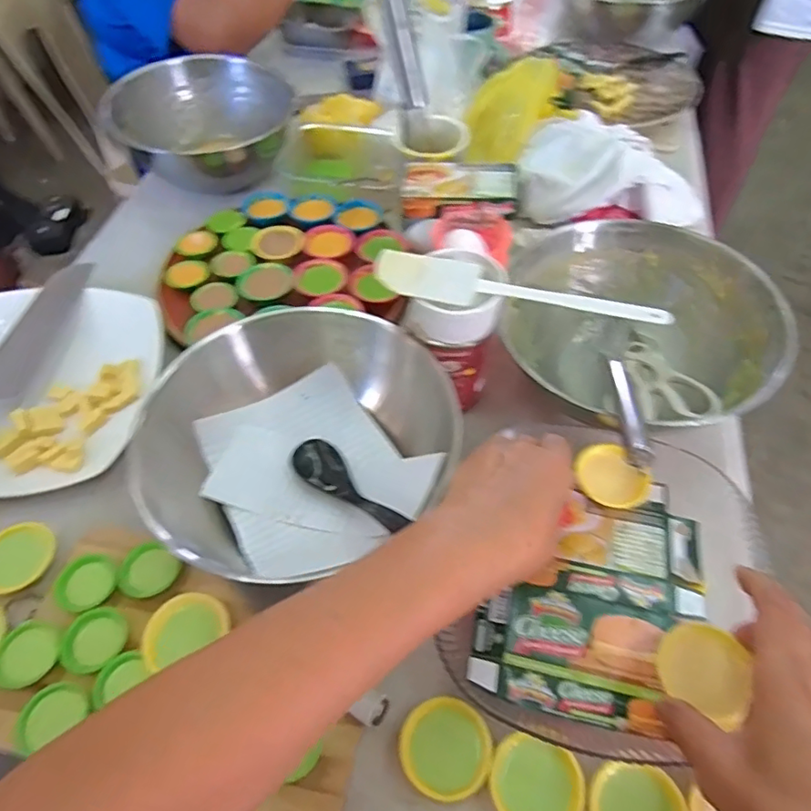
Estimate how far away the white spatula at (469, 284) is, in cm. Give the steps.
Opposite edges: (373, 269), (674, 321)
Real size ≈ 24.1 cm
Size in the image = √((674 − 373)² + (321 − 269)²) = 305 px
Focal length ≈ 560 px
Depth = focal length × real size / size in the image = 560 × 24.1 / 305 = 44.2 cm
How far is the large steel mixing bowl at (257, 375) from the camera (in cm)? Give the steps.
Opposite edges: (129, 446), (461, 446)
Real size ≈ 26.8 cm
Size in the image = 461 − 129 = 332 px
Depth = focal length × real size / size in the image = 560 × 26.8 / 332 = 45.2 cm
